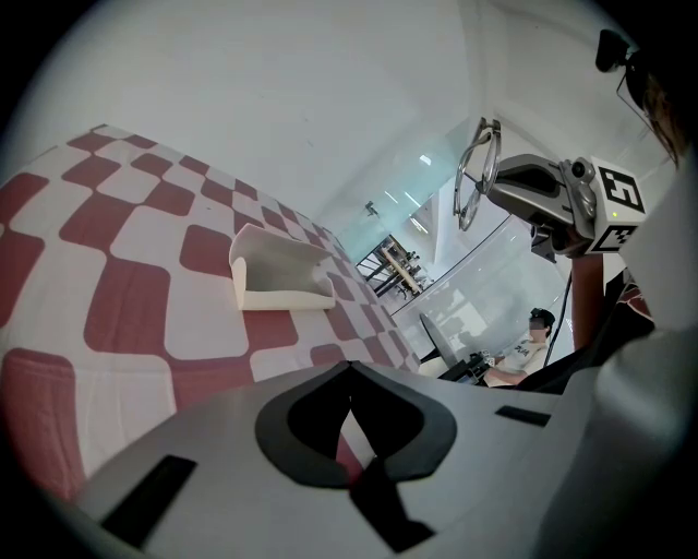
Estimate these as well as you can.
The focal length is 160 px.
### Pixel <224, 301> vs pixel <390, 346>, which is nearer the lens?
pixel <224, 301>

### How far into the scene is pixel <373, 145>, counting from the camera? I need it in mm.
1025

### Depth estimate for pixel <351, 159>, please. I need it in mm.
1054

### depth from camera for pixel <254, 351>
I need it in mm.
139

